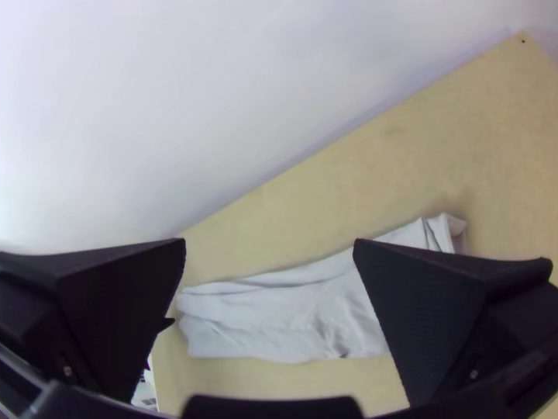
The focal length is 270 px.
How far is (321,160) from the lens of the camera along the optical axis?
1.510 ft

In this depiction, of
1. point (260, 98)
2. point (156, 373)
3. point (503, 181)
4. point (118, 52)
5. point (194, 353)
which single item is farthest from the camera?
point (156, 373)

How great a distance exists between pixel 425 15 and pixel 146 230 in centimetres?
97.8

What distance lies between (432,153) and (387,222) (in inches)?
4.64

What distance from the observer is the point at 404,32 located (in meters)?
0.33

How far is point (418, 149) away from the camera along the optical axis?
33.9 cm

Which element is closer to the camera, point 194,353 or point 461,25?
point 461,25

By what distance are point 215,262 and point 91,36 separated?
52.6 cm

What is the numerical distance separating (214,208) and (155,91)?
0.44m

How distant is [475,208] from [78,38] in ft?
1.96

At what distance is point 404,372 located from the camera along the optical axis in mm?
70

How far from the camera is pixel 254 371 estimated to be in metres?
0.45

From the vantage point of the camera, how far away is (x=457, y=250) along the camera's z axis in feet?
0.91

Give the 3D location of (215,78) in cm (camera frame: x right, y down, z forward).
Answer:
(-10.2, -20.8, 38.3)

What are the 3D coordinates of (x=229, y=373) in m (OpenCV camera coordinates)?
(-0.103, 0.361, 0.494)

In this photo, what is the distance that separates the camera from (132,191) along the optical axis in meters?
0.63

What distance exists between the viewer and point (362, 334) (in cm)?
33.8

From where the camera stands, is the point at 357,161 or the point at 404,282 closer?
the point at 404,282

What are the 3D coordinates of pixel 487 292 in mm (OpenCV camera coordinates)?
(43, 19, 41)

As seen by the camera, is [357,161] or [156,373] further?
[156,373]

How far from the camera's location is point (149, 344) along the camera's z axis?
74 mm

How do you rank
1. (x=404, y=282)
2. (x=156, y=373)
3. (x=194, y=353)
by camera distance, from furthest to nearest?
(x=156, y=373) > (x=194, y=353) > (x=404, y=282)

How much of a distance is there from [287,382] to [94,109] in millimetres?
600
